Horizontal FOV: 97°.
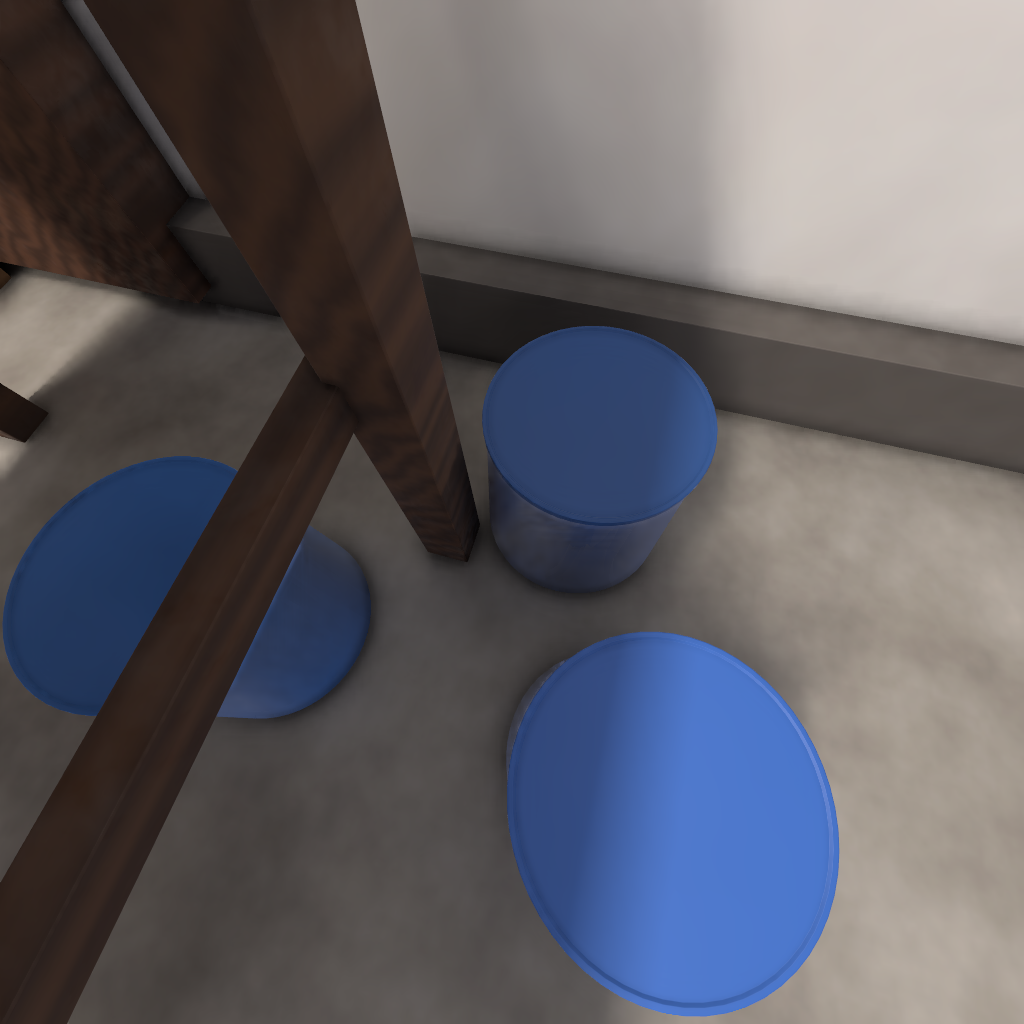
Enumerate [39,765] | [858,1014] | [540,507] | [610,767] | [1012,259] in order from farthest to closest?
[39,765]
[1012,259]
[858,1014]
[540,507]
[610,767]

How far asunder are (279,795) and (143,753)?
1.492ft

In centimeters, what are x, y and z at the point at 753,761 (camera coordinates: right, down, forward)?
(20.2, 20.8, 38.0)

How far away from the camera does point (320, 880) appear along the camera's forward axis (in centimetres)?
58.1

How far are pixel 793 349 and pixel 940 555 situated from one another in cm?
41.2

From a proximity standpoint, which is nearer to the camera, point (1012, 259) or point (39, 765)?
point (1012, 259)

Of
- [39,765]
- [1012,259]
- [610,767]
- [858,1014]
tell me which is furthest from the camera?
[39,765]

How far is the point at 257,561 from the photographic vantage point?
30.9 cm

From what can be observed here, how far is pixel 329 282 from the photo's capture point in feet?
0.831

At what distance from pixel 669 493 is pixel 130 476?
1.916ft

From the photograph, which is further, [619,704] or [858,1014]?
[858,1014]

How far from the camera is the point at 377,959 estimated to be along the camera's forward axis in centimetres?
55.0

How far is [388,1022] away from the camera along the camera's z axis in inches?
20.78

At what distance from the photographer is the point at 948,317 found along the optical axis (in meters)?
0.658

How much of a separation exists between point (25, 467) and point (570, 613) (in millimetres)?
1015

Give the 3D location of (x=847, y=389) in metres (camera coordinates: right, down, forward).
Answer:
(0.533, -0.195, 0.723)

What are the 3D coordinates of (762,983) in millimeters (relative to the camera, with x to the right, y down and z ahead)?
(179, 338, 325)

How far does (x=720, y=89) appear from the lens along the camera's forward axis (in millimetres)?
503

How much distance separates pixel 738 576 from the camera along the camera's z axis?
722 millimetres

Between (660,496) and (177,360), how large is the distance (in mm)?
986

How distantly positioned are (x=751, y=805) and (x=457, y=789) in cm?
39.2

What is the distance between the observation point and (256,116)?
0.595ft

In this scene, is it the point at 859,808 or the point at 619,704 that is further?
the point at 859,808
